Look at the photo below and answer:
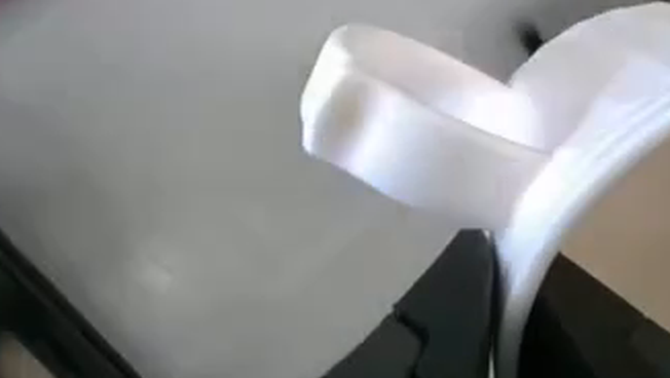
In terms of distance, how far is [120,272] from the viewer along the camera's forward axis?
0.36 m

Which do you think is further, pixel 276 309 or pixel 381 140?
pixel 276 309

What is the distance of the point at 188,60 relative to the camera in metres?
0.35

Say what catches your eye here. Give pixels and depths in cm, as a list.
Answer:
- handle (387, 148): 10.4 cm

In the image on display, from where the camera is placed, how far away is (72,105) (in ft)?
1.15

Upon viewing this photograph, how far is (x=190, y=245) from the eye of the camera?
365 millimetres

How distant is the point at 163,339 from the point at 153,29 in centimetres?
16.1

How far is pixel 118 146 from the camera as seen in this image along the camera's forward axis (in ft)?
1.17

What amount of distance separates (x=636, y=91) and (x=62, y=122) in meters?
0.32

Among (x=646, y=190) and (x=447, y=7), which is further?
(x=447, y=7)

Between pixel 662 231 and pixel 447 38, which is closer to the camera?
pixel 662 231

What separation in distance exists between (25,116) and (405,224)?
7.87 inches

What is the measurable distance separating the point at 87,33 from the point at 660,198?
0.993 ft

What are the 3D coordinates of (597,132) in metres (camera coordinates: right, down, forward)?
(0.036, -0.008, 0.087)

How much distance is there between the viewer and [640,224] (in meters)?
0.12

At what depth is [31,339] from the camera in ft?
1.16

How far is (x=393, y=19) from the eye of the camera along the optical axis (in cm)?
35.8

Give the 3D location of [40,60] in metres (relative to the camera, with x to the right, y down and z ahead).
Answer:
(-0.143, -0.064, 0.346)
